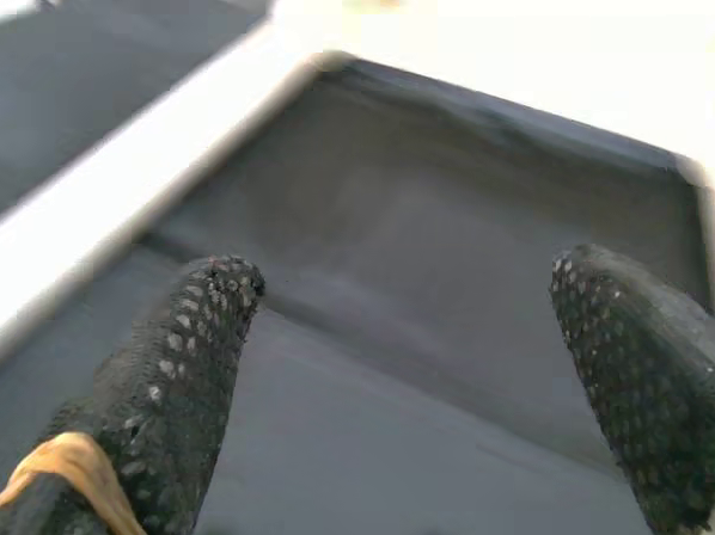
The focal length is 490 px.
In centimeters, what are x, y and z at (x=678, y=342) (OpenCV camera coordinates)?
(4.3, 1.0, 6.4)

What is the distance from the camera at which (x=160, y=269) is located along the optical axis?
237 mm

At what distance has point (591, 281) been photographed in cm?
8.1

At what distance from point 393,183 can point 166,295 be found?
0.24 metres

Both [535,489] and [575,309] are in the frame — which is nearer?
[575,309]

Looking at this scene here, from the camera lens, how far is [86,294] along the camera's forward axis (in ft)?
0.73

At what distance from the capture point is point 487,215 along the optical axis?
0.29 meters

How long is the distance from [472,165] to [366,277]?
130 mm

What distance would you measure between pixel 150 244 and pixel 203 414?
0.650 ft

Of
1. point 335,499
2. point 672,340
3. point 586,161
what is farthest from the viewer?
point 586,161

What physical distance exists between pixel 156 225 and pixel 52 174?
0.248ft

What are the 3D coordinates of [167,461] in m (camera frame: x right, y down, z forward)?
(-0.024, 0.025, 0.062)

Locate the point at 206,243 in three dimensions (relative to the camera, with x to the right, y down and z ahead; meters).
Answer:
(-0.079, -0.013, 0.253)

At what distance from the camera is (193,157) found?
30.0 centimetres

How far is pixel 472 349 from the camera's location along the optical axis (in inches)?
8.78

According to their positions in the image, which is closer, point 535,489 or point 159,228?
point 535,489

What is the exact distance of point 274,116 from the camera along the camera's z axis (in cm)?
34.0

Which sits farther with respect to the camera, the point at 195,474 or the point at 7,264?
the point at 7,264

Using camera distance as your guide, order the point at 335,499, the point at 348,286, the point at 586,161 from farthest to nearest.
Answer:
the point at 586,161 → the point at 348,286 → the point at 335,499

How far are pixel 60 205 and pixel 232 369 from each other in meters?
0.23

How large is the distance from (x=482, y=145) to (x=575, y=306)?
0.915 ft

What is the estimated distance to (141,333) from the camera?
6.8 centimetres

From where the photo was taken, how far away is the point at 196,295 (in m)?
0.08
